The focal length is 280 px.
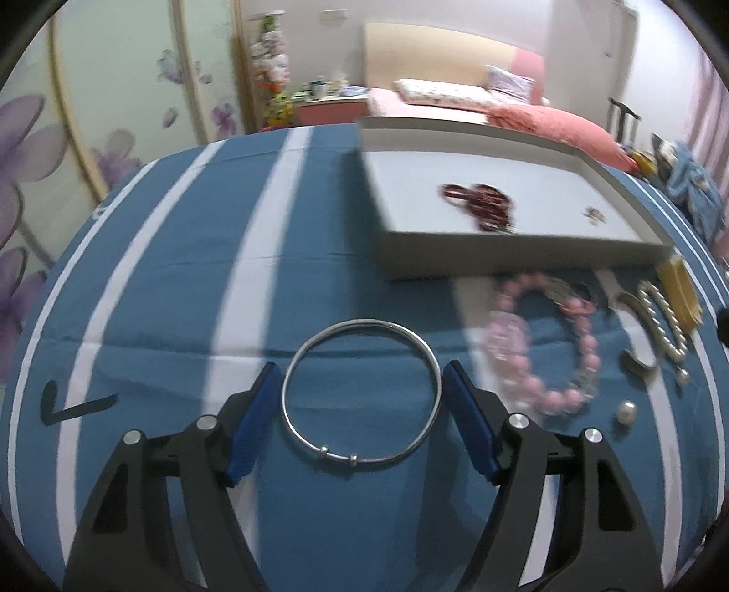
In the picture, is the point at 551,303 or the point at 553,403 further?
the point at 551,303

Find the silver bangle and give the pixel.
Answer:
[361,394]

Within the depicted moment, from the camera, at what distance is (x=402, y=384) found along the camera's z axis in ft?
0.395

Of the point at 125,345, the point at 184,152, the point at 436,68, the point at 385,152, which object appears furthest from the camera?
the point at 436,68

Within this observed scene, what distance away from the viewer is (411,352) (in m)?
0.130

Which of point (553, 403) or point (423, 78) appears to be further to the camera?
point (423, 78)

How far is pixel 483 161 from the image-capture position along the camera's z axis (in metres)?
0.263

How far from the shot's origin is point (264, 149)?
0.287 meters

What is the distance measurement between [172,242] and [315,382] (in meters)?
0.169

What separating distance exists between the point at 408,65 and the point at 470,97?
0.544m

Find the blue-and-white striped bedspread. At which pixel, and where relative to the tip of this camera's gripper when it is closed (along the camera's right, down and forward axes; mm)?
(182,273), offset (-125, -52, 33)

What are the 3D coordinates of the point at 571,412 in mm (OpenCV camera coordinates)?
(106, 59, 105)

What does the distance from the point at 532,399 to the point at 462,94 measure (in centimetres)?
191.8

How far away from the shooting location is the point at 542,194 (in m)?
0.228

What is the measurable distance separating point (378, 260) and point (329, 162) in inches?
5.85

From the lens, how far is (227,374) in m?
0.122

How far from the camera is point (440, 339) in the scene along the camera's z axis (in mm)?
134

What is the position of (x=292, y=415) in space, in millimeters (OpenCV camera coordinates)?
(-31, 51, 111)

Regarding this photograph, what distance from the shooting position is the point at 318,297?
0.494 feet
